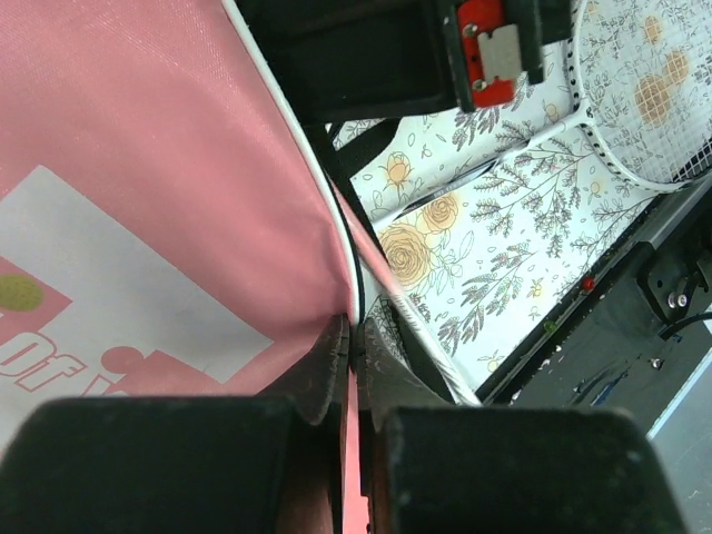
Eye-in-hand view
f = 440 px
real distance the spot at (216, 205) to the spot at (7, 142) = 2.4in
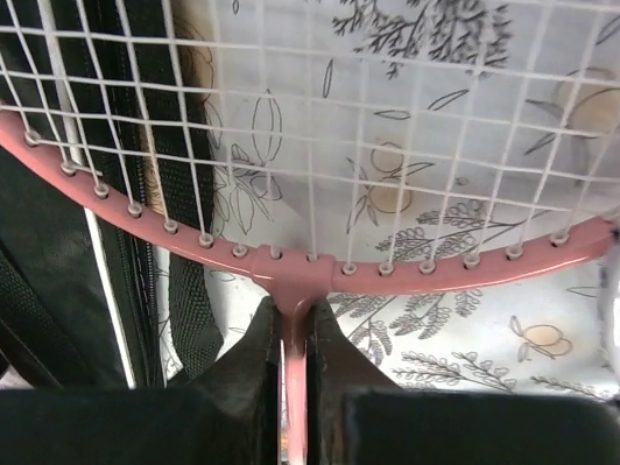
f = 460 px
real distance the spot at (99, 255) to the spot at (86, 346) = 3.1in
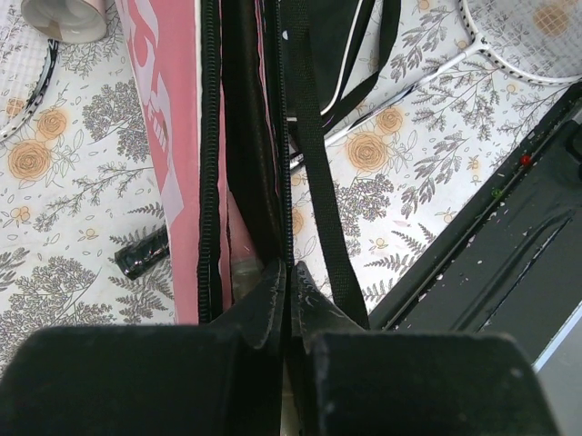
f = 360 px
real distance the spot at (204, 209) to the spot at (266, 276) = 1.3in
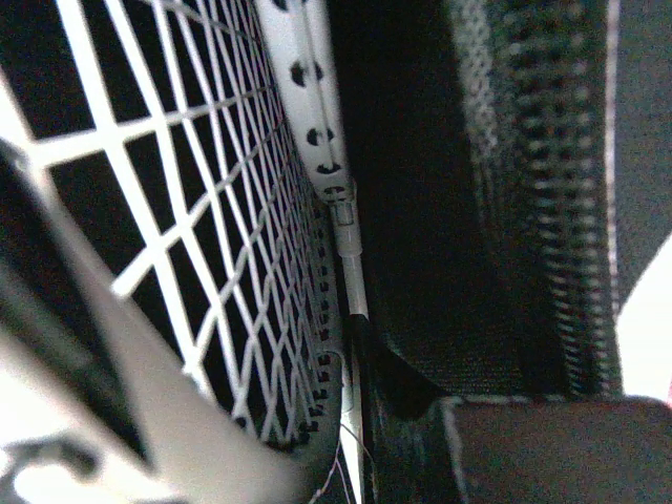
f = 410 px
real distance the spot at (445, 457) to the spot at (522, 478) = 0.2in
